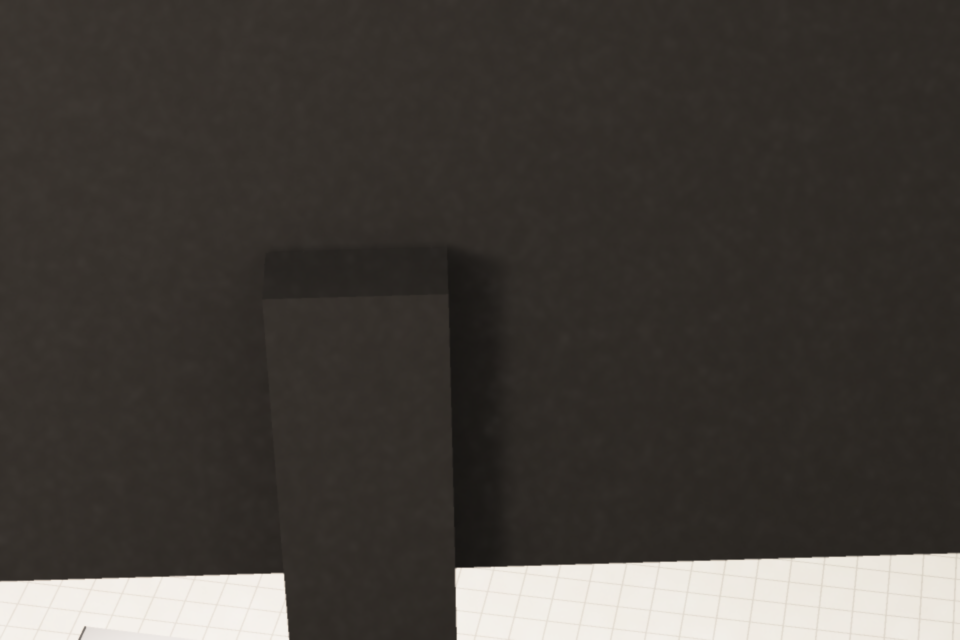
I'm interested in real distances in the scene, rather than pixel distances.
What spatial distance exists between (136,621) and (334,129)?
152.7cm

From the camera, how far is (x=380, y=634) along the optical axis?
80.4cm

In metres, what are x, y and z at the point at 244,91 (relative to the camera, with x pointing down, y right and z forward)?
(-0.066, -0.069, 0.715)

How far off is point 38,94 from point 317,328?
0.106m

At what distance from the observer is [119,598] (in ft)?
7.276

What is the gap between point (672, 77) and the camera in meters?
0.717

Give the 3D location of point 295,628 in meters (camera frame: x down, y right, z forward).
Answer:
(0.101, -0.060, 0.802)

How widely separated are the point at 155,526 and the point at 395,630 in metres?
0.086

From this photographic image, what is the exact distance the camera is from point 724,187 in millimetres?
740

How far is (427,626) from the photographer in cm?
80.3

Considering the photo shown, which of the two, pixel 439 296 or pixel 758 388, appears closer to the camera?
pixel 439 296

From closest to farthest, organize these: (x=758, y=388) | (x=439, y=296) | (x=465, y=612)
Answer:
(x=439, y=296), (x=758, y=388), (x=465, y=612)

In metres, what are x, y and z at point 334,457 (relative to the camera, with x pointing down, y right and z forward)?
(0.043, -0.045, 0.761)

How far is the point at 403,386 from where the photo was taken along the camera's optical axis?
746 mm

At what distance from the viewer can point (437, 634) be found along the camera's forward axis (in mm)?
805

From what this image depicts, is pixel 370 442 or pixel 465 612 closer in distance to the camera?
pixel 370 442

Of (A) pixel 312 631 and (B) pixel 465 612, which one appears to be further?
(B) pixel 465 612

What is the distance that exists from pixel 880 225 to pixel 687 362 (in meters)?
0.076

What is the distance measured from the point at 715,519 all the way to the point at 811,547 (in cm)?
3.5

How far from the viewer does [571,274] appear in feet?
2.481

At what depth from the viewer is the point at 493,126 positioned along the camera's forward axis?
72.5cm

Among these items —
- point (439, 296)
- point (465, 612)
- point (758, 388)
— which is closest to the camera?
point (439, 296)
